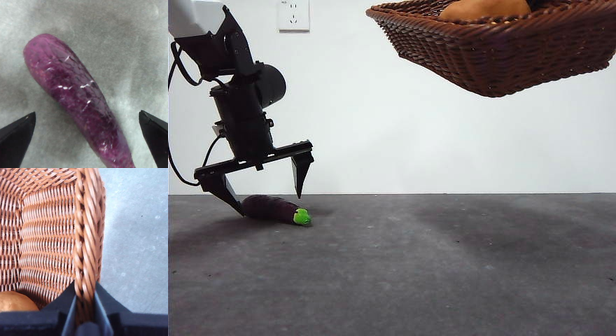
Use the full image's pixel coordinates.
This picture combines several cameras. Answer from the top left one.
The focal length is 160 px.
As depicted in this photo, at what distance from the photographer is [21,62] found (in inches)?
5.92

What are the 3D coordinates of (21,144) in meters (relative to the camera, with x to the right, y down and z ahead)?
(-0.042, 0.041, 0.109)

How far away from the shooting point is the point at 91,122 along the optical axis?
4.93 inches

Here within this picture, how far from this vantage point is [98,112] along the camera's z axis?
0.126 m

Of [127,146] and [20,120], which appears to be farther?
[127,146]

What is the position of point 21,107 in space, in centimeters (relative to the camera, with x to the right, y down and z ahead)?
(-5.8, 2.1, 14.8)

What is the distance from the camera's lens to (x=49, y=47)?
4.88 inches

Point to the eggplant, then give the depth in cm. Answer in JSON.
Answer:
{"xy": [75, 98], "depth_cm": 12.1}

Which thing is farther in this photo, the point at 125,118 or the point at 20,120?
the point at 125,118

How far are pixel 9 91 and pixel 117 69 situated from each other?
11.0 centimetres

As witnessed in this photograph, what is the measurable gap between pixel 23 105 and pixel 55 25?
0.083 meters

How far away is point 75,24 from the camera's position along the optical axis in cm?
16.5

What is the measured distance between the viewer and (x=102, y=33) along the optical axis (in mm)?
172

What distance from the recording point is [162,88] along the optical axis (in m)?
0.187

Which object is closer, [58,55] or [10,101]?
[58,55]

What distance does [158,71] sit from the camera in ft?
0.614

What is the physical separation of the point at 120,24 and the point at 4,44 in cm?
12.1

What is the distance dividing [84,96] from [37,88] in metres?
0.054
